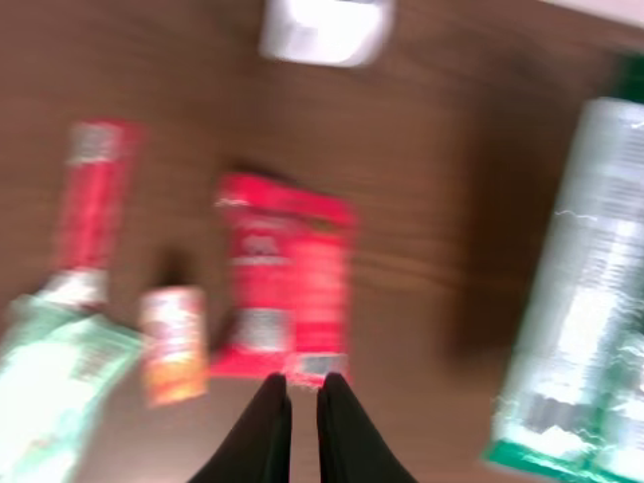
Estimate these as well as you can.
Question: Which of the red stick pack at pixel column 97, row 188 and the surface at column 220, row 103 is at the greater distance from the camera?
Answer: the surface at column 220, row 103

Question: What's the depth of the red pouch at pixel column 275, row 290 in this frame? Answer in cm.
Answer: about 32.6 centimeters

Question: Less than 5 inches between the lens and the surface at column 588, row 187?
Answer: no

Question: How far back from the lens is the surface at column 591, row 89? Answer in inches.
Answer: about 21.2 inches

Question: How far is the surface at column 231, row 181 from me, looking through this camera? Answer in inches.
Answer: about 13.3 inches

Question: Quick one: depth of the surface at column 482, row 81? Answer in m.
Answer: about 0.481 meters

